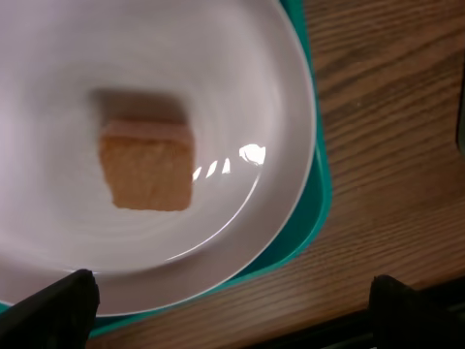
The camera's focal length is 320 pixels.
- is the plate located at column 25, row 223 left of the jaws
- Yes.
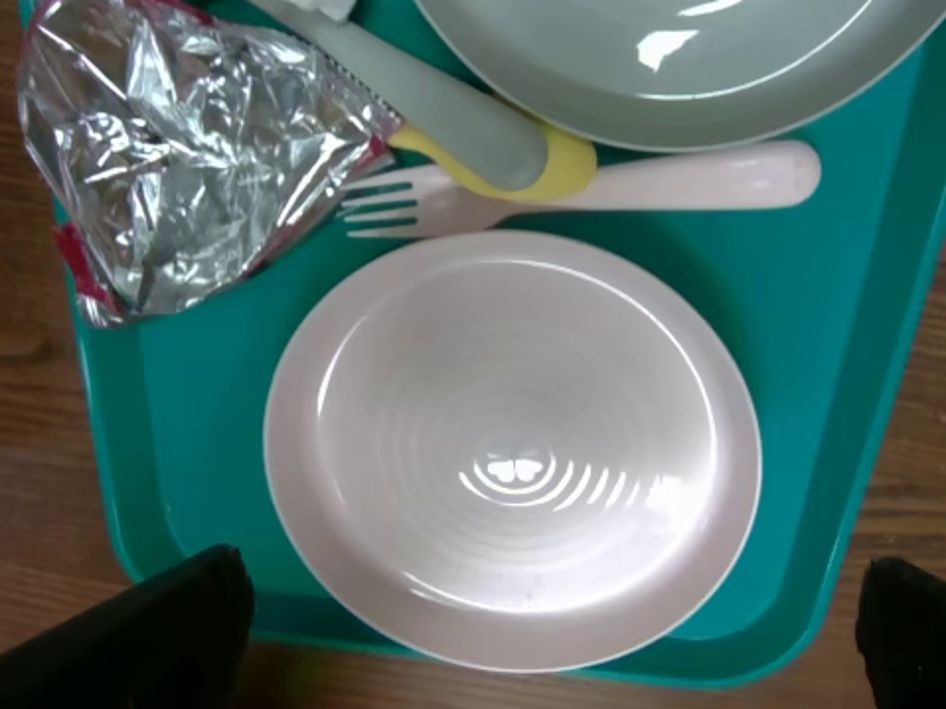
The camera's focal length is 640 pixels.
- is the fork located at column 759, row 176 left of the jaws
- No.
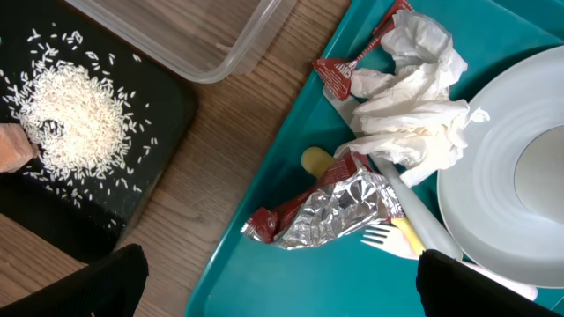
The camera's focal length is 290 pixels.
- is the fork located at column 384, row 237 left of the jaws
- No.
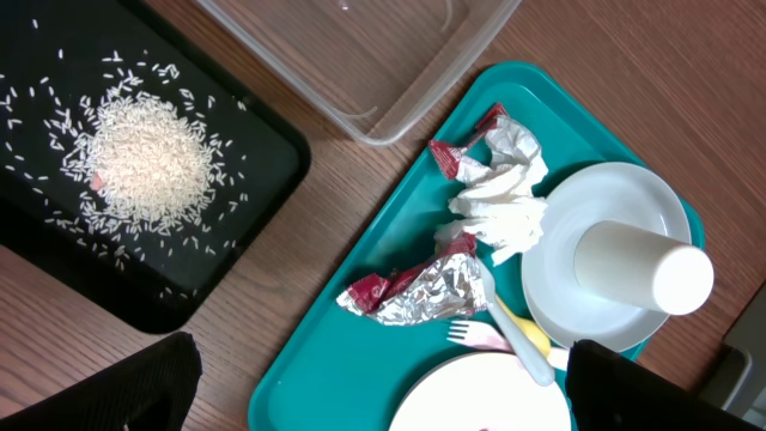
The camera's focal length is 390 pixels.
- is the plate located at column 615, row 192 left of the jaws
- No.
